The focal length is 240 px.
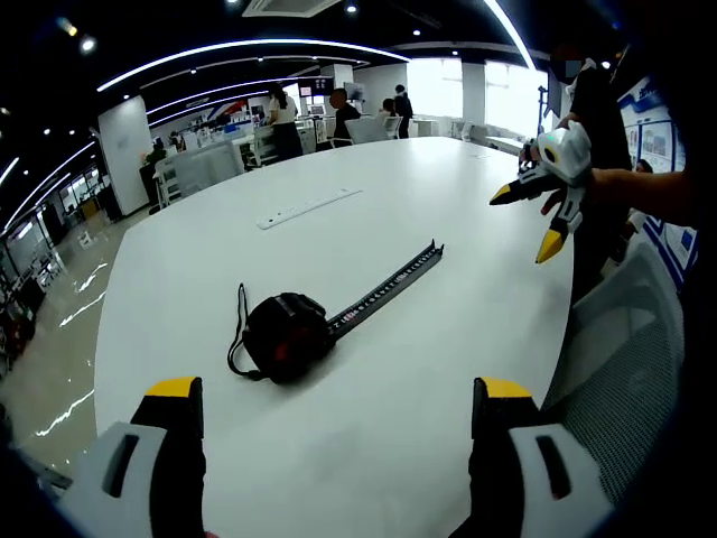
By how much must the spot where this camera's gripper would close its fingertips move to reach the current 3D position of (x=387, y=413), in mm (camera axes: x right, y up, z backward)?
(34, -77, -86)

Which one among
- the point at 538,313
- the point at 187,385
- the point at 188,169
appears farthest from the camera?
the point at 188,169

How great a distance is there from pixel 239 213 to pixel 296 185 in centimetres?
22.0

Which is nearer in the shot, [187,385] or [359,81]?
[187,385]

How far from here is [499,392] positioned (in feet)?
0.273

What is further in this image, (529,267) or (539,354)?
(529,267)

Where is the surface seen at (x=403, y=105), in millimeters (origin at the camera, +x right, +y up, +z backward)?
(1044, 3185, -3585)

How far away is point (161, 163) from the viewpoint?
1.968m

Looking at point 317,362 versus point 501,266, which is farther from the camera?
point 501,266

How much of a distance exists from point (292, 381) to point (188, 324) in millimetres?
197

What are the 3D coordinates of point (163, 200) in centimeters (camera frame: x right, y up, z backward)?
(-235.9, 93.9, -221.9)

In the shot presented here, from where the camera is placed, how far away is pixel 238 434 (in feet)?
0.595

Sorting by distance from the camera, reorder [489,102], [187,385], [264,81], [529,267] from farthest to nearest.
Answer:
[264,81]
[489,102]
[529,267]
[187,385]

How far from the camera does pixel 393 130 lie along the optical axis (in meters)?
3.462

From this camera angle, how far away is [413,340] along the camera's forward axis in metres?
0.265

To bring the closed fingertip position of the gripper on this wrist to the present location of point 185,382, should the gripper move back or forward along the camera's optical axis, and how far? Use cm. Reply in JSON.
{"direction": "back", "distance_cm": 3.7}

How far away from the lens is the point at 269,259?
405 millimetres

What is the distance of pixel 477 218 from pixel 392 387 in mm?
457

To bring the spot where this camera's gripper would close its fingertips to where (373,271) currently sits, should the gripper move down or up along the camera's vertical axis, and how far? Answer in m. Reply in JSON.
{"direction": "up", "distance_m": 0.062}

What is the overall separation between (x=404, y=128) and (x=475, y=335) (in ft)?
14.743

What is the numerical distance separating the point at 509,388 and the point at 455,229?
42.7 centimetres

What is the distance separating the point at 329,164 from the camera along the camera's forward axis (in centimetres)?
91.1

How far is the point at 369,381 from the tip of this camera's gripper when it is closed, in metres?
0.127

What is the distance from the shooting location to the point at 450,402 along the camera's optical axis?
0.200 m

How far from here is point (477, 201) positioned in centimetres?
57.8

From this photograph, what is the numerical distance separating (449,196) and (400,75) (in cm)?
686.1

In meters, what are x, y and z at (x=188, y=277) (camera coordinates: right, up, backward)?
(-0.307, -0.007, -0.381)
